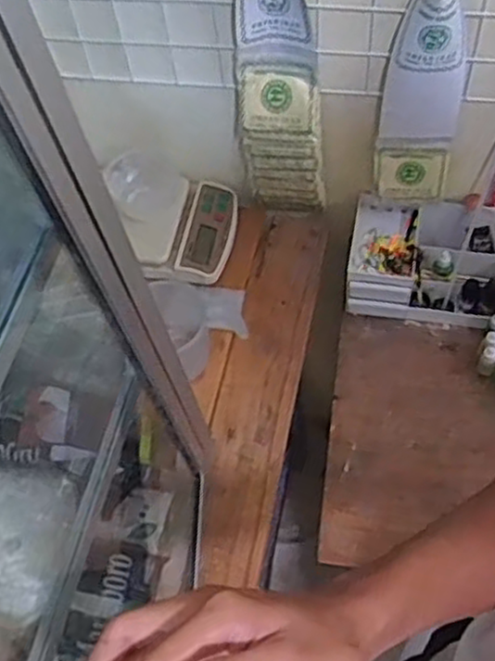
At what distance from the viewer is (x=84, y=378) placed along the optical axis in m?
0.872

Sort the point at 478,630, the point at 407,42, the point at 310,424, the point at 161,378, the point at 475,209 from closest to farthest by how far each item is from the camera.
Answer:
1. the point at 478,630
2. the point at 161,378
3. the point at 407,42
4. the point at 475,209
5. the point at 310,424

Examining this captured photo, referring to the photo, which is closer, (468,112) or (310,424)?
(468,112)

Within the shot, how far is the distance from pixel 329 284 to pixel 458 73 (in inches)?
17.41

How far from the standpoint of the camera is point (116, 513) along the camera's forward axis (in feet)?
2.539

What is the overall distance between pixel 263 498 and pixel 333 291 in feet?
1.450

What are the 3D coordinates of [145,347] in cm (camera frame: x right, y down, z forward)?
(-8.0, 1.3, 58.0)

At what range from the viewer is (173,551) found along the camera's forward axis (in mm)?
762

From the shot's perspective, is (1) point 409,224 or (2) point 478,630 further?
(1) point 409,224

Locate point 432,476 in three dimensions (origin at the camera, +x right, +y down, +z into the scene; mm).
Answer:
(232, 182, 896)

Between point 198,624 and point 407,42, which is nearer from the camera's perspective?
point 198,624

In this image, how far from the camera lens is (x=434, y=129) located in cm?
86.0

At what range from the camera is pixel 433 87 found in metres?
0.804

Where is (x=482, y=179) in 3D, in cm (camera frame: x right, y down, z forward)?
(30.5, -19.6, 92.2)

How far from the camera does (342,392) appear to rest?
38.01 inches

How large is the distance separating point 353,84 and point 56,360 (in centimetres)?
47.6

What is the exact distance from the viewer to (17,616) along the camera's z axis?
0.665 meters

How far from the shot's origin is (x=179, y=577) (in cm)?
75.8

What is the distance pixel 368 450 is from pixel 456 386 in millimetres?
151

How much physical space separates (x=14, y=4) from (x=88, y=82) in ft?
0.391

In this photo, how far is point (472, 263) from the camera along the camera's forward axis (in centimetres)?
99.1

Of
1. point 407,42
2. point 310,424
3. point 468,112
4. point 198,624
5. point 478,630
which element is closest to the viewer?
point 198,624

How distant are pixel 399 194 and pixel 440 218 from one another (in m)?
0.149
